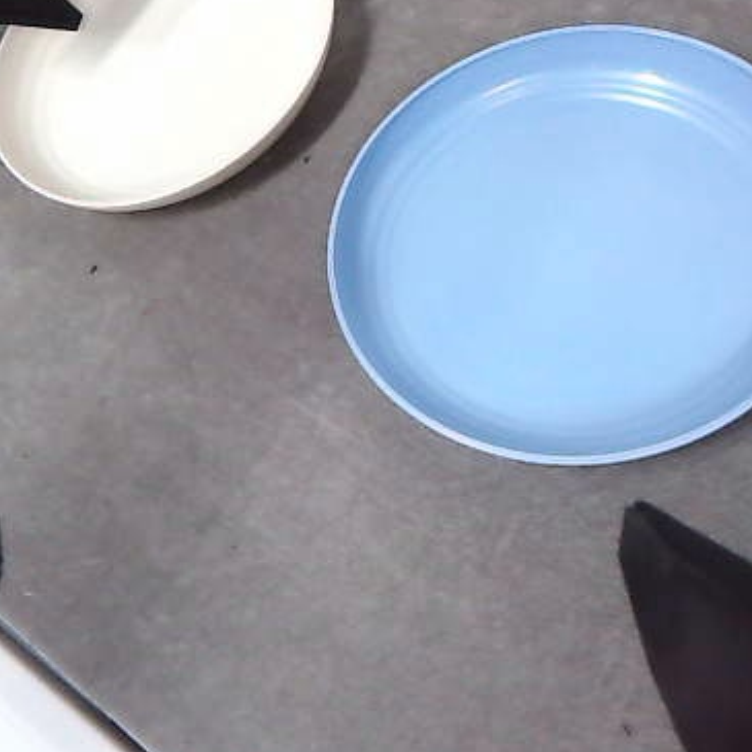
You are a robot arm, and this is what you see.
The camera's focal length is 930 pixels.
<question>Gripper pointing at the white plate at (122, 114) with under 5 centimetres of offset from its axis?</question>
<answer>No</answer>
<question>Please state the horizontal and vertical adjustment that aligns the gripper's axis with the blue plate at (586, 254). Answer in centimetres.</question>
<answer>Right: 11.5 centimetres; down: 4.6 centimetres</answer>
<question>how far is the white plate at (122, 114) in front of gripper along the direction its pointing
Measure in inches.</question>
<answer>Approximately 16.1 inches</answer>
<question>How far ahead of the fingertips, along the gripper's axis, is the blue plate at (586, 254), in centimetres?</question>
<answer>Approximately 26.7 centimetres</answer>
